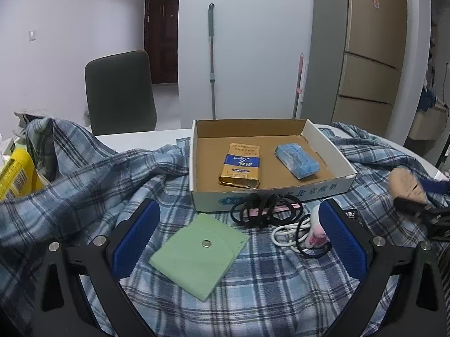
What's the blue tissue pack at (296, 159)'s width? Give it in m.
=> 0.04 m
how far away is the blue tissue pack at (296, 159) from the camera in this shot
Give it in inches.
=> 12 in
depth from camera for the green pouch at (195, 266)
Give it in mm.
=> 157 mm
